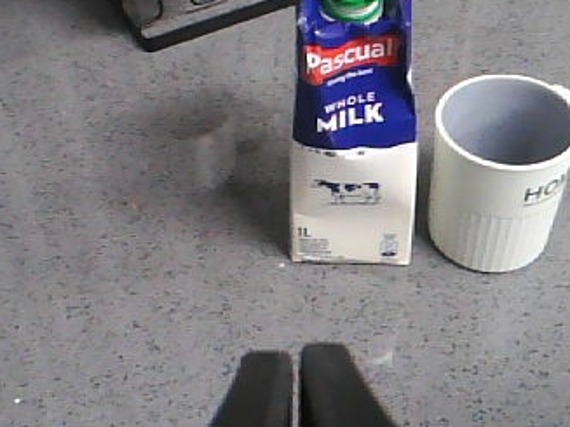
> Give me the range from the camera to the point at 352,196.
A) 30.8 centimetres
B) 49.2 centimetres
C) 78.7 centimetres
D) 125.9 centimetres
B) 49.2 centimetres
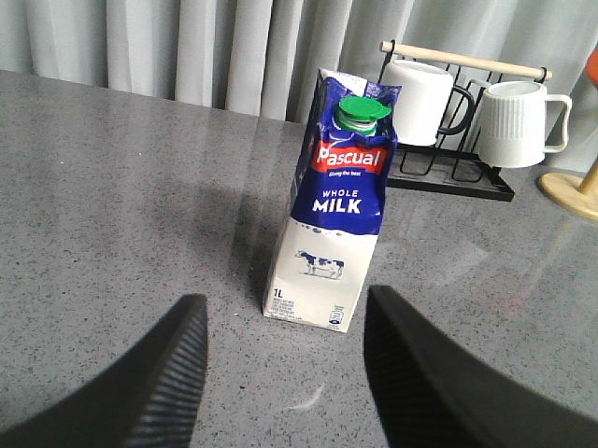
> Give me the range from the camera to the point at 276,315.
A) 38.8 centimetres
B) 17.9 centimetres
A) 38.8 centimetres
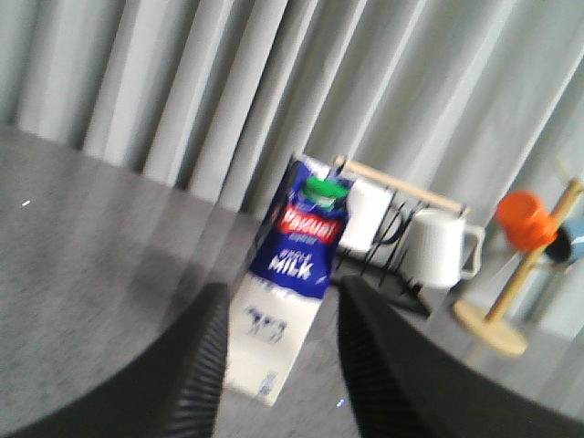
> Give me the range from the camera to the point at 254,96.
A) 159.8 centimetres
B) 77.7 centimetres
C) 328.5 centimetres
B) 77.7 centimetres
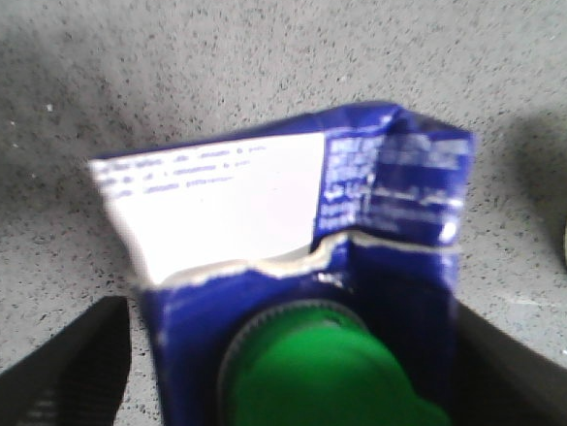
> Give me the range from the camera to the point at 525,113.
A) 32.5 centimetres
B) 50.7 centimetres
A) 32.5 centimetres
